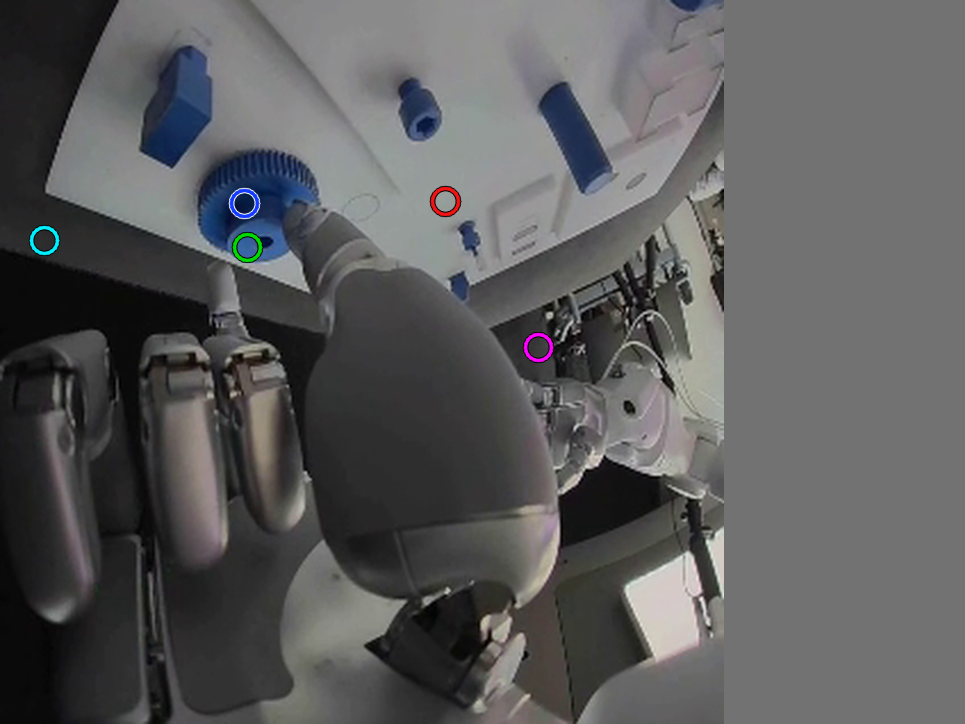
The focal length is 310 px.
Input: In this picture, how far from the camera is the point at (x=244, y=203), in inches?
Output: 4.5
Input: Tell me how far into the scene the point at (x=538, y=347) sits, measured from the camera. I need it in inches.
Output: 52.7
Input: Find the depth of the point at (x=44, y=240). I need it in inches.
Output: 3.9
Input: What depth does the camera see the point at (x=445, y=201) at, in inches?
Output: 7.0
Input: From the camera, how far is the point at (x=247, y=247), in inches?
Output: 5.1
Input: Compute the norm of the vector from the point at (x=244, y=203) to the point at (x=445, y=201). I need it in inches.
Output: 4.8
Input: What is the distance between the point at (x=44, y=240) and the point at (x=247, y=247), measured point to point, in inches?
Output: 4.7
